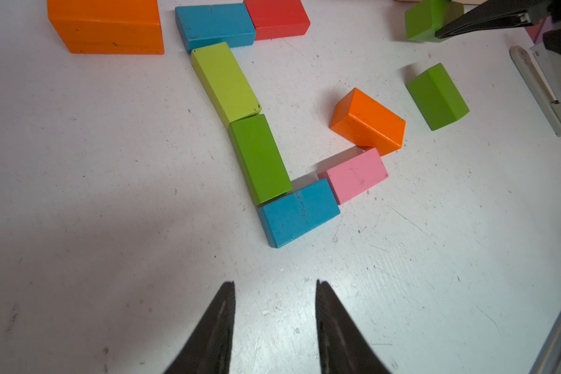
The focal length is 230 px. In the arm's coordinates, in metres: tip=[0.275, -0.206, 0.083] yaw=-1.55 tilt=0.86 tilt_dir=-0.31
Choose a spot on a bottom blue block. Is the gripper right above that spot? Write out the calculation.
Bottom blue block: pixel (294, 214)
Where the gripper would land: (237, 276)
Offset right in the picture ~ 0.036 m
Offset up in the picture ~ 0.038 m
Picture right, in the arm's axes = (cos(yaw), sin(yaw)) = (cos(-1.55), sin(-1.55)) = (0.021, -1.000)
Picture up, in the arm's axes = (-sin(yaw), cos(yaw)) = (1.000, 0.021)
Move = offset right * picture right + offset up * picture up = 0.036 * (0.021, -1.000) + 0.038 * (1.000, 0.021) = (0.039, -0.035) m
Target = tip + move = (0.275, -0.206) + (0.039, -0.035) = (0.314, -0.241) m
Distance to move = sqrt(0.039**2 + (-0.035)**2) = 0.052 m
Lined up (within 0.02 m)? 0.052 >= 0.02, so no
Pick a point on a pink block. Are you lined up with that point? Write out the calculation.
Pink block: pixel (360, 173)
Where the gripper would land: (237, 276)
Offset right in the picture ~ 0.099 m
Offset up in the picture ~ 0.073 m
Picture right, in the arm's axes = (cos(yaw), sin(yaw)) = (cos(-1.55), sin(-1.55)) = (0.021, -1.000)
Picture up, in the arm's axes = (-sin(yaw), cos(yaw)) = (1.000, 0.021)
Move = offset right * picture right + offset up * picture up = 0.099 * (0.021, -1.000) + 0.073 * (1.000, 0.021) = (0.075, -0.097) m
Target = tip + move = (0.275, -0.206) + (0.075, -0.097) = (0.350, -0.303) m
Distance to move = sqrt(0.075**2 + (-0.097)**2) = 0.123 m
Lined up (within 0.02 m)? 0.123 >= 0.02, so no
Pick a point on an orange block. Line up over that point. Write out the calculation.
Orange block: pixel (104, 17)
Where the gripper would land: (237, 276)
Offset right in the picture ~ -0.097 m
Offset up in the picture ~ 0.143 m
Picture right, in the arm's axes = (cos(yaw), sin(yaw)) = (cos(-1.55), sin(-1.55)) = (0.021, -1.000)
Picture up, in the arm's axes = (-sin(yaw), cos(yaw)) = (1.000, 0.021)
Move = offset right * picture right + offset up * picture up = -0.097 * (0.021, -1.000) + 0.143 * (1.000, 0.021) = (0.141, 0.100) m
Target = tip + move = (0.275, -0.206) + (0.141, 0.100) = (0.416, -0.106) m
Distance to move = sqrt(0.141**2 + 0.100**2) = 0.173 m
Lined up before moving (within 0.02 m)? 0.173 >= 0.02, so no
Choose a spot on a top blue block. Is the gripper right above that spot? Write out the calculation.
Top blue block: pixel (207, 24)
Where the gripper would land: (237, 276)
Offset right in the picture ~ -0.037 m
Offset up in the picture ~ 0.174 m
Picture right, in the arm's axes = (cos(yaw), sin(yaw)) = (cos(-1.55), sin(-1.55)) = (0.021, -1.000)
Picture up, in the arm's axes = (-sin(yaw), cos(yaw)) = (1.000, 0.021)
Move = offset right * picture right + offset up * picture up = -0.037 * (0.021, -1.000) + 0.174 * (1.000, 0.021) = (0.173, 0.041) m
Target = tip + move = (0.275, -0.206) + (0.173, 0.041) = (0.448, -0.165) m
Distance to move = sqrt(0.173**2 + 0.041**2) = 0.178 m
Lined up (within 0.02 m)? 0.178 >= 0.02, so no
